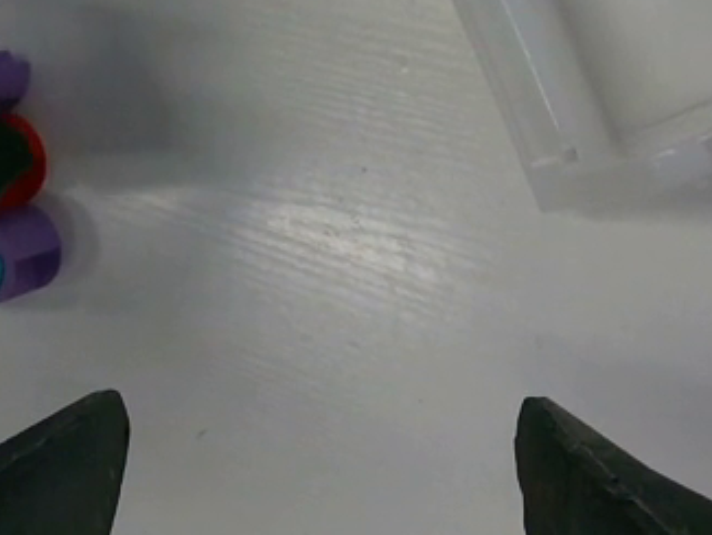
* **less depth (pixel x=86, y=424 vs pixel x=191, y=400):** pixel x=86, y=424
* **range pixel x=136, y=386 to pixel x=86, y=424 (centimeters):** 25.2
* **pixel x=136, y=386 depth (from camera) (centimeters):** 37.2
* **more remote of pixel x=42, y=244 and pixel x=702, y=18:** pixel x=42, y=244
* **estimated depth of pixel x=441, y=60 (centimeters):** 29.9
